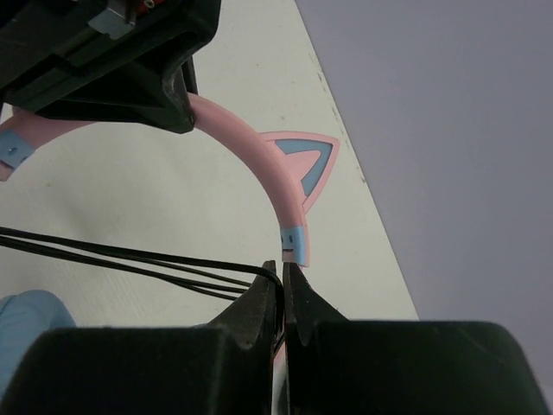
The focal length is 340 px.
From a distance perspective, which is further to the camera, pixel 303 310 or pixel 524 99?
pixel 524 99

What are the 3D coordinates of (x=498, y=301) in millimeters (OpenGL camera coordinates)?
(429, -180, -663)

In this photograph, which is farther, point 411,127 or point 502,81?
point 411,127

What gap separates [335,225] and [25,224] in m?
0.482

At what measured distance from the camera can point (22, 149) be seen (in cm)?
15.6

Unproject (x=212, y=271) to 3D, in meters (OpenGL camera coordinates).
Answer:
(-0.096, -0.086, -0.480)

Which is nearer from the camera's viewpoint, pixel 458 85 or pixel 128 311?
pixel 128 311

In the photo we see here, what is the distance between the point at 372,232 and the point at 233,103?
397 millimetres

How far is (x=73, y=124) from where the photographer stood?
6.09 inches

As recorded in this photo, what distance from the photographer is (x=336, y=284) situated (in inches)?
25.13

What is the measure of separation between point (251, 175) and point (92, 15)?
46.6 centimetres

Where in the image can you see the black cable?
(131,253)

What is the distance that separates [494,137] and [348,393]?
62.8 centimetres

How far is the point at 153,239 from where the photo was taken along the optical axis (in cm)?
43.0

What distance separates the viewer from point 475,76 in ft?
1.713

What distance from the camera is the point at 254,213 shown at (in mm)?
537

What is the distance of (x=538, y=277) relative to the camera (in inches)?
23.35

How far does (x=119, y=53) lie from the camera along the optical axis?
90 mm
